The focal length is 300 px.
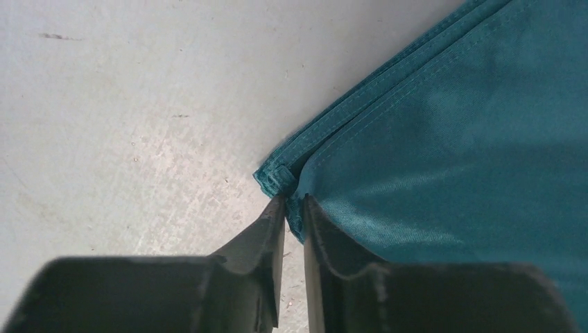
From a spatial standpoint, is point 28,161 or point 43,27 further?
point 28,161

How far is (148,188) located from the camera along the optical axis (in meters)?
0.15

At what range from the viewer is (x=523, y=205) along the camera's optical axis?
155 mm

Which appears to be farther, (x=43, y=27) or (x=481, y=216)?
(x=481, y=216)

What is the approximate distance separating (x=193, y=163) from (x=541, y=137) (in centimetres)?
16.7

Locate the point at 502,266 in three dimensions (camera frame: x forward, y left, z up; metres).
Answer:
(0.033, -0.023, -0.011)

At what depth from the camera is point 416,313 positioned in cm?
3.0

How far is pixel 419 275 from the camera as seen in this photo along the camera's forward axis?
0.03 m

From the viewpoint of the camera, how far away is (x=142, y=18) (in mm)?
122

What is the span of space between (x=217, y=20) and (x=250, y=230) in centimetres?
8.6

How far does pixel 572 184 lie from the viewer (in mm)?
149

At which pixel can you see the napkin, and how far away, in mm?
(451,139), 140 mm

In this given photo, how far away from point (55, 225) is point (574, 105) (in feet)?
0.88

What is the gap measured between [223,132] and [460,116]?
0.11 m

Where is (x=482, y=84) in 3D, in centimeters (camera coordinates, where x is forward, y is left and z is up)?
(13.1, -8.2, 3.6)

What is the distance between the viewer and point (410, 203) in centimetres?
15.4

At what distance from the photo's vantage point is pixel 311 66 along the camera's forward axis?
0.424 ft

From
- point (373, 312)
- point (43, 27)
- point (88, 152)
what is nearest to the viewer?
point (373, 312)
